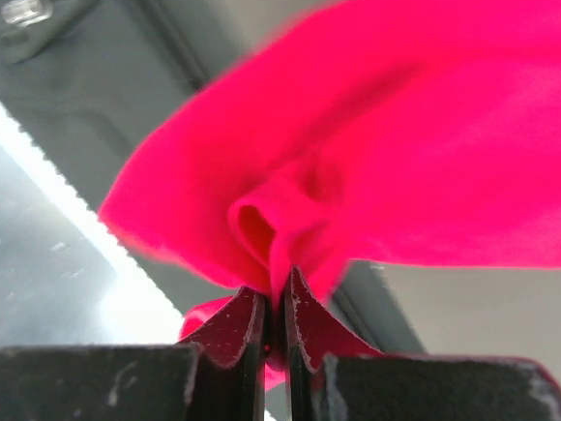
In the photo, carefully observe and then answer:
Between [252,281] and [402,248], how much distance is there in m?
0.14

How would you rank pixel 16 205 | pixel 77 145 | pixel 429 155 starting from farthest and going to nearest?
1. pixel 16 205
2. pixel 77 145
3. pixel 429 155

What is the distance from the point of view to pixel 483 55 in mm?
185

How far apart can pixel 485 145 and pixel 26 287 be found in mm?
348

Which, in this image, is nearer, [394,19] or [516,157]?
[394,19]

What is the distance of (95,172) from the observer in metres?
0.25

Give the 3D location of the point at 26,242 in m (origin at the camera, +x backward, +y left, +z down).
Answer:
(-0.285, 0.191, 0.024)

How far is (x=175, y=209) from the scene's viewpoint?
0.14 m

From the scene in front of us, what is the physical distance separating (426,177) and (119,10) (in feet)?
0.62

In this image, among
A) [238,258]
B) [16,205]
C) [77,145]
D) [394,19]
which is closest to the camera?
[238,258]

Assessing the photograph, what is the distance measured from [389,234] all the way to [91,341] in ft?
0.89

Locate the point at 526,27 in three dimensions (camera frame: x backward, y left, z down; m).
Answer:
(-0.178, -0.117, -0.087)

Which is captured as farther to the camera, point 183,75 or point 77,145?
point 77,145

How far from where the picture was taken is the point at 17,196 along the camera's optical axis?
0.27m

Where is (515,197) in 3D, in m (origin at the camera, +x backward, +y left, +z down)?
(-0.210, -0.133, -0.007)

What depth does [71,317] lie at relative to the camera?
0.32 metres

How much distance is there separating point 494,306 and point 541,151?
0.378 feet

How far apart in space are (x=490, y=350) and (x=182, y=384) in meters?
0.31

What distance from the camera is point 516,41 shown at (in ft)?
0.60

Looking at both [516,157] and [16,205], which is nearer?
[516,157]

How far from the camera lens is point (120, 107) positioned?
230 mm

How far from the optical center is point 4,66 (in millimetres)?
225

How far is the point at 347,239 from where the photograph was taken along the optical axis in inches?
8.19
